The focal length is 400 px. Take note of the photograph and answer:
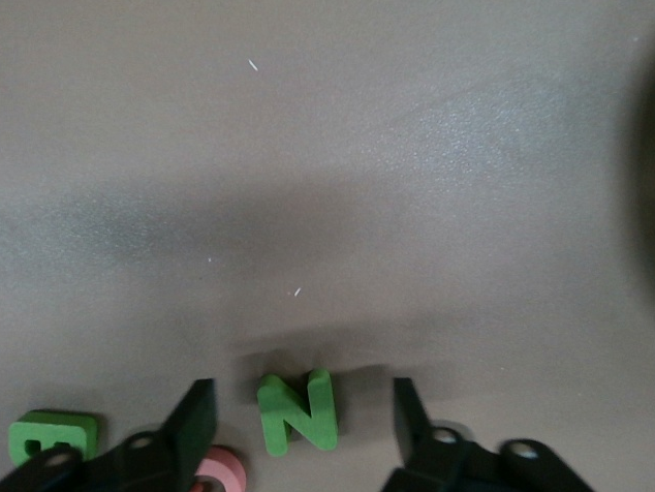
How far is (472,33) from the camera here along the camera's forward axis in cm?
14.5

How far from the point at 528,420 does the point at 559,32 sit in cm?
15.3

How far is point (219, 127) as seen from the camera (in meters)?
0.151

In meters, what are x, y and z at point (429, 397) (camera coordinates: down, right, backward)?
(0.063, 0.042, -0.165)

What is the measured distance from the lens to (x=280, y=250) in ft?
0.516

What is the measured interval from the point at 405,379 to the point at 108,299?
0.121 metres

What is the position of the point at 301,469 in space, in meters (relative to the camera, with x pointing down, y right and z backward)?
(0.097, -0.011, -0.171)

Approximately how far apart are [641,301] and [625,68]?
3.53 inches

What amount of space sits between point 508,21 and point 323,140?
0.261ft

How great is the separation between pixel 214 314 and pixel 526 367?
129 millimetres

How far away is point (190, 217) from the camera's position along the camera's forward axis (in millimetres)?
156

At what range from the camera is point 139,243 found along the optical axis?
158 mm

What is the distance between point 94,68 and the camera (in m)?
0.148

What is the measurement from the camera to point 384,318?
6.32 inches

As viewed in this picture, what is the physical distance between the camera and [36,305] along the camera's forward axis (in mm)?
162

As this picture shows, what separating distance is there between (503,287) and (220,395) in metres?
0.124

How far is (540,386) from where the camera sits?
164mm

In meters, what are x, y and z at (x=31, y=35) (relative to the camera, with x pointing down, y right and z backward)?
(-0.077, -0.109, -0.147)
